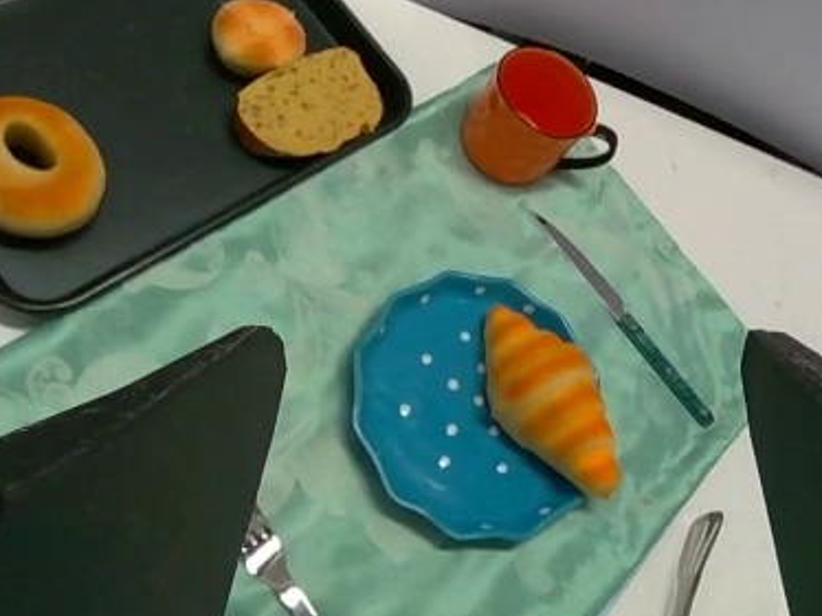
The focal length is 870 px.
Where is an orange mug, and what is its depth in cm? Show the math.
Position in the image: (535, 111)
Edge pixels: (462, 131), (595, 98)
Size in pixels = √((595 - 462)² + (131 - 98)²) = 137 px
Real size ≈ 11.1 cm
Depth = focal length · real size / size in pixels = 870 · 11.1 / 137 = 70.5 cm
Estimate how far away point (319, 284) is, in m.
0.613
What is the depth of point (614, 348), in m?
0.711
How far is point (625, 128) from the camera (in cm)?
83.6
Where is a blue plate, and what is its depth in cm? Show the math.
Position in the image: (451, 465)
Edge pixels: (457, 273), (472, 539)
Size in pixels = √((472 - 457)² + (539 - 273)²) = 266 px
Real size ≈ 19.2 cm
Depth = focal length · real size / size in pixels = 870 · 19.2 / 266 = 62.8 cm
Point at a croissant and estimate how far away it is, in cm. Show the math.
Position in the image: (543, 392)
Edge pixels: (519, 444), (586, 356)
Size in pixels = √((586 - 519)² + (444 - 356)²) = 111 px
Real size ≈ 7.7 cm
Depth = focal length · real size / size in pixels = 870 · 7.7 / 111 = 60.4 cm
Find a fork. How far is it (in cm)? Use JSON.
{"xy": [264, 562], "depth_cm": 51.9}
